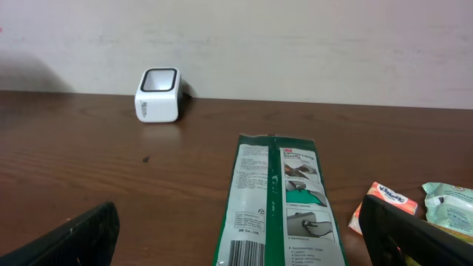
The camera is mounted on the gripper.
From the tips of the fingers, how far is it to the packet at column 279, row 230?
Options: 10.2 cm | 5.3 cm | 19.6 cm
19.6 cm

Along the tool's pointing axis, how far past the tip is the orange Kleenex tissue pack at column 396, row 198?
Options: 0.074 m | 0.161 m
0.161 m

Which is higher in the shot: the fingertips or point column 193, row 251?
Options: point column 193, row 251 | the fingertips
the fingertips

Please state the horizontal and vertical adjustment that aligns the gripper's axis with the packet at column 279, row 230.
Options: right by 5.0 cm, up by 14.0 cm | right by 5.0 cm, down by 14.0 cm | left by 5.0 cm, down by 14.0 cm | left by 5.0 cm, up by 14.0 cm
right by 5.0 cm, down by 14.0 cm

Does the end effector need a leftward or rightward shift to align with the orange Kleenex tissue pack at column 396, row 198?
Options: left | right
right

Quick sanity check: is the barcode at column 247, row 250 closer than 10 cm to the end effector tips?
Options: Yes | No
No

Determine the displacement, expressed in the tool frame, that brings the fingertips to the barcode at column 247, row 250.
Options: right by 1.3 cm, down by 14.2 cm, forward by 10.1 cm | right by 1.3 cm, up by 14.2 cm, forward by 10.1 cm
right by 1.3 cm, down by 14.2 cm, forward by 10.1 cm

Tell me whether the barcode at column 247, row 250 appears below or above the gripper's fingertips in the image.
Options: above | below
below

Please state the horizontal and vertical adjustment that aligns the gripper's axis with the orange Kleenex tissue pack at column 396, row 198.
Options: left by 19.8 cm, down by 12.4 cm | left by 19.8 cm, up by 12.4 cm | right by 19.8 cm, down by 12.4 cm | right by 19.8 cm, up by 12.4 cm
right by 19.8 cm, down by 12.4 cm

